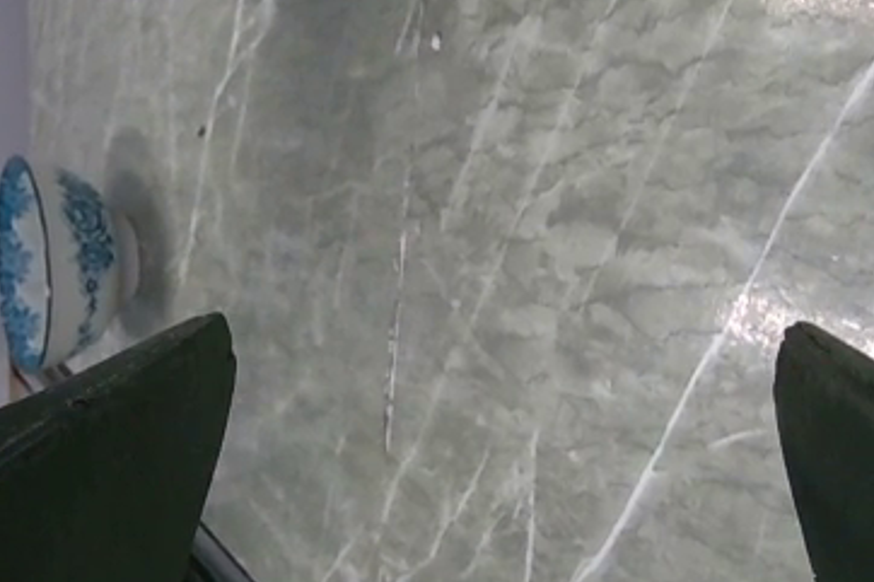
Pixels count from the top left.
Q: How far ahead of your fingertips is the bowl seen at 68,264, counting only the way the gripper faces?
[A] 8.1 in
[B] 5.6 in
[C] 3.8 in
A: [A]
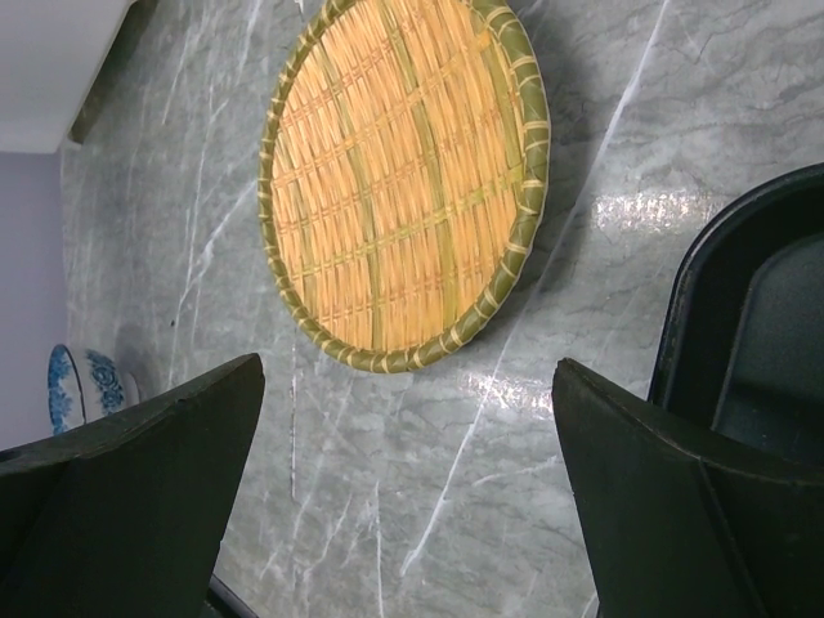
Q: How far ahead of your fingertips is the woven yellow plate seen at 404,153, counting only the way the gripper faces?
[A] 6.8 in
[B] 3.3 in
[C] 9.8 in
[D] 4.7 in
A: [D]
